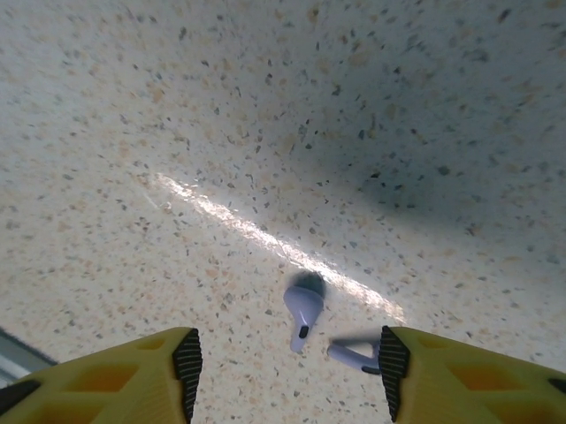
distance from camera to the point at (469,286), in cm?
About 12.9 cm from the camera.
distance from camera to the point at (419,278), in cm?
About 13.2 cm from the camera.
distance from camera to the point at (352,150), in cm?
About 12.3 cm from the camera.
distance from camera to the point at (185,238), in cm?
About 14.9 cm from the camera.
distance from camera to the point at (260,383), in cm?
About 16.5 cm from the camera.
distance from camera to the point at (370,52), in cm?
About 11.2 cm from the camera.
